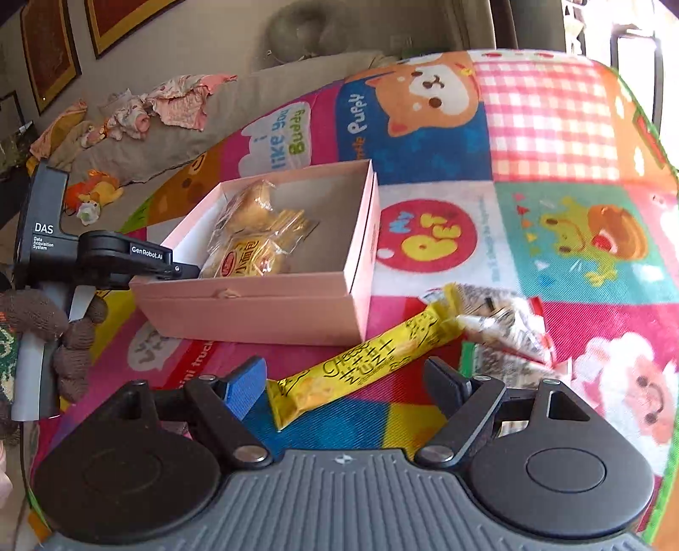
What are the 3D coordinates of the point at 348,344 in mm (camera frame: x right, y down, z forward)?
(4, 42, 230)

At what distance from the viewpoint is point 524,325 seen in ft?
0.55

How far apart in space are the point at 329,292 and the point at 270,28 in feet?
4.11

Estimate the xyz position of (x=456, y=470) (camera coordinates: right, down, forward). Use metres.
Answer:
(0.023, 0.037, 0.054)

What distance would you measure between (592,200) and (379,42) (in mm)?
1037

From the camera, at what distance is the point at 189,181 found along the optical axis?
1.588 ft

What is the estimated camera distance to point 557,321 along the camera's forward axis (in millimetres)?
206

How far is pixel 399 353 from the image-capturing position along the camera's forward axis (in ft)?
0.66

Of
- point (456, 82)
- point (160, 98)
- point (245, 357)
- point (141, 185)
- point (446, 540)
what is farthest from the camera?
point (141, 185)

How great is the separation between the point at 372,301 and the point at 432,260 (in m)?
0.07

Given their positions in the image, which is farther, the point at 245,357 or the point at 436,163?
the point at 436,163

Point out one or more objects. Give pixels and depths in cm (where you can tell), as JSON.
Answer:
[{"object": "play mat", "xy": [551, 140], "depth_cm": 31.1}, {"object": "clear speckled packet", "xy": [504, 326]}, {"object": "brown knitted glove", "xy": [51, 321]}, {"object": "pink cardboard box", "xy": [254, 309], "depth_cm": 21.8}, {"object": "plush toy", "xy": [91, 193], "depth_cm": 103.0}, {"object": "yellow cheese snack stick", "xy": [361, 364], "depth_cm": 19.6}]

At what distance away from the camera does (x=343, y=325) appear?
21.8 centimetres

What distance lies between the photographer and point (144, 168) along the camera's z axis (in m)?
1.19

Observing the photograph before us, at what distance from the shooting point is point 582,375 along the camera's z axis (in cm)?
16.7

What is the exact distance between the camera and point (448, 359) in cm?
20.4

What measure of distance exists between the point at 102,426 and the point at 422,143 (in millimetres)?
409
